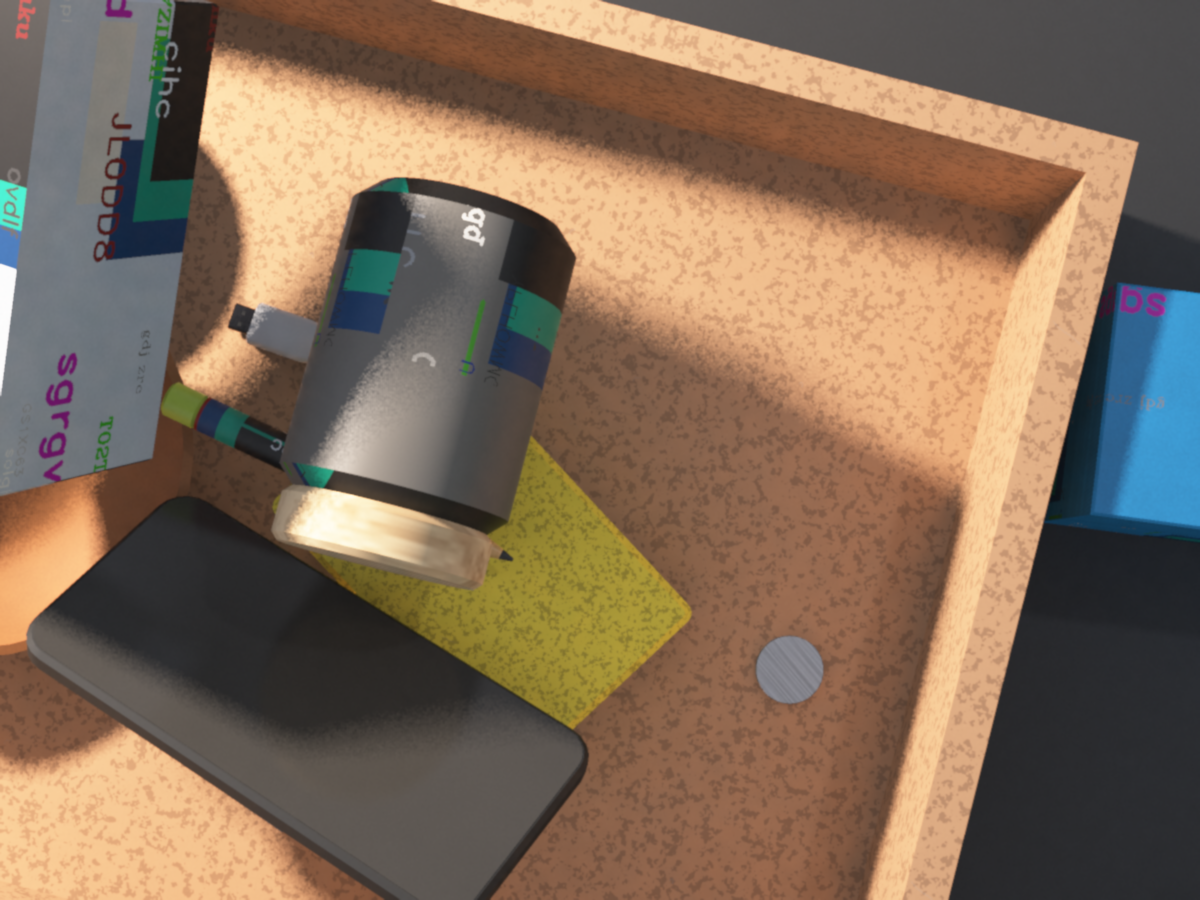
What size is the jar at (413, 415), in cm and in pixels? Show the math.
Real size ≈ 10.1 cm
Opposite edges: (374, 567), (472, 189)
Size in the image = √((472 - 374)² + (567 - 189)²) = 390 px
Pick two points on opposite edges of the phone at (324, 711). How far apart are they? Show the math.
Real size ≈ 14.8 cm
Opposite edges: (98, 560), (529, 848)
Size in the image = √((529 - 98)² + (848 - 560)²) = 518 px
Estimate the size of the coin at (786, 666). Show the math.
Real size ≈ 2.1 cm
Opposite edges: (765, 645), (813, 693)
Size in the image = √((813 - 765)² + (693 - 645)²) = 68 px
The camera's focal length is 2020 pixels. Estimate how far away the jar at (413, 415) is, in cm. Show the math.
Depth = focal length · real size / size in the image = 2020 · 10.1 / 390 = 52.3 cm
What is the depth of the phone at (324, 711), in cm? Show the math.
Depth = focal length · real size / size in the image = 2020 · 14.8 / 518 = 57.7 cm
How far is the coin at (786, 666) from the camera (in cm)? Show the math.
Depth = focal length · real size / size in the image = 2020 · 2.1 / 68 = 62.4 cm
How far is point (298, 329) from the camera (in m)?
0.614
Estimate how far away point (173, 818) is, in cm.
61.2
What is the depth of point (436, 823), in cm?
53.2
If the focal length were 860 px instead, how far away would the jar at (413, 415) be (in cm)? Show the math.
Depth = focal length · real size / size in the image = 860 · 10.1 / 390 = 22.3 cm
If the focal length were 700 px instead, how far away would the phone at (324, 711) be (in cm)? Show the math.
Depth = focal length · real size / size in the image = 700 · 14.8 / 518 = 20.0 cm
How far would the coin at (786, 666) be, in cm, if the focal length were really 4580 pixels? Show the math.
Depth = focal length · real size / size in the image = 4580 · 2.1 / 68 = 141.4 cm
